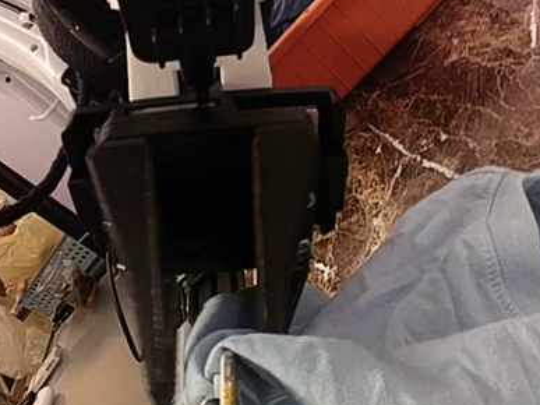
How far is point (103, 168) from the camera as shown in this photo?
0.136 m

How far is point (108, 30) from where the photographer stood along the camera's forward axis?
7.81 inches

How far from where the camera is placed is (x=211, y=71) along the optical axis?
18.6 cm

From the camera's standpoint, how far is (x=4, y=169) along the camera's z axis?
73.4 centimetres

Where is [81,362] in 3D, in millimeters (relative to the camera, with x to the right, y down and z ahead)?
(-285, 246, 666)

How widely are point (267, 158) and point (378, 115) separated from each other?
32.2 centimetres

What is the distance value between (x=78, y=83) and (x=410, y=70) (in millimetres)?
312

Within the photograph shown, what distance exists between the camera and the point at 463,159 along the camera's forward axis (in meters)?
0.312

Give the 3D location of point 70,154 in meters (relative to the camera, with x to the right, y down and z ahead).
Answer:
(-0.070, -0.017, 0.158)

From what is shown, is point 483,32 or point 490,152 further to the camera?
point 483,32

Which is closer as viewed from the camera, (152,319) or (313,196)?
(152,319)

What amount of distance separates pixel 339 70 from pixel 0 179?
0.598 metres

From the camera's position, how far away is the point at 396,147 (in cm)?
38.6

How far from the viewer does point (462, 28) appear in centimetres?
40.7

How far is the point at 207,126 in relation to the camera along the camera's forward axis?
0.490 ft

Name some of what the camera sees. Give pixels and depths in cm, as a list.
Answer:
- brooch (229, 390): 9.6 cm

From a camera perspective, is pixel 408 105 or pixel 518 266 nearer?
pixel 518 266

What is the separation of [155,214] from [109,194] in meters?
0.015
